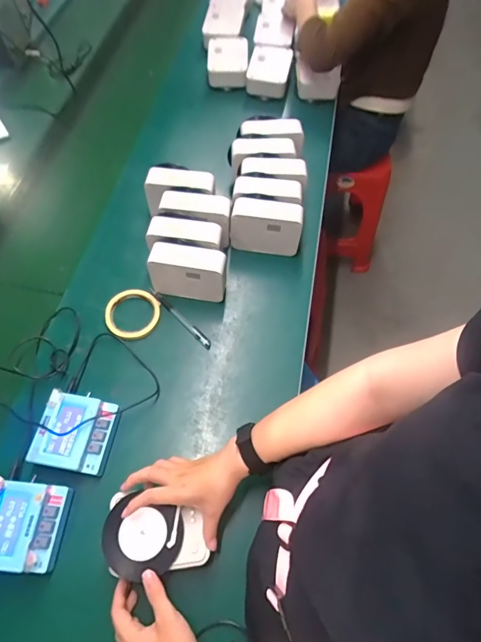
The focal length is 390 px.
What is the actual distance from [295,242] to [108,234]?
0.35m

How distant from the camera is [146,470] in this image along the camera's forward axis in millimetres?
508

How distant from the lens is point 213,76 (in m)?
0.96

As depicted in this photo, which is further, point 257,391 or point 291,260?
point 291,260

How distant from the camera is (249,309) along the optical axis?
0.70 meters

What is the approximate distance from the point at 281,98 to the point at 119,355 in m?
0.76

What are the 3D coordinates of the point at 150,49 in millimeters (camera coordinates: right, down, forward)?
(-239, -722, 1038)

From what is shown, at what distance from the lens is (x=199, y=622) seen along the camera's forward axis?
486 millimetres

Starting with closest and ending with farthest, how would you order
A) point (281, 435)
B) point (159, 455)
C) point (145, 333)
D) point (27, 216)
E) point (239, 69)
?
point (281, 435)
point (159, 455)
point (145, 333)
point (27, 216)
point (239, 69)

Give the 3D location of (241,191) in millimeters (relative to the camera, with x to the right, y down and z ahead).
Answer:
(2, -236, 710)

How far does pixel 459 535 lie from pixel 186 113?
1.02 metres

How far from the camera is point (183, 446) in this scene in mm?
595

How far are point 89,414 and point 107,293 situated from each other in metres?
0.24

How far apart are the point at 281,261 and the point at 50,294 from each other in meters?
0.44

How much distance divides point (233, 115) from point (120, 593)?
100.2cm

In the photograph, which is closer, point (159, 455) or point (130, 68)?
point (159, 455)

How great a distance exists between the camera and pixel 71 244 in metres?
0.78

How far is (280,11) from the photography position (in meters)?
1.02

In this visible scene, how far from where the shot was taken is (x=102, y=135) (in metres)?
0.87

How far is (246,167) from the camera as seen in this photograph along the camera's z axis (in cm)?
72.0

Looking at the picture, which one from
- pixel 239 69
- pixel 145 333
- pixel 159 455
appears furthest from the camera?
pixel 239 69

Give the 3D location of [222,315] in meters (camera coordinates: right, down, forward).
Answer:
(-0.031, -0.010, 0.695)
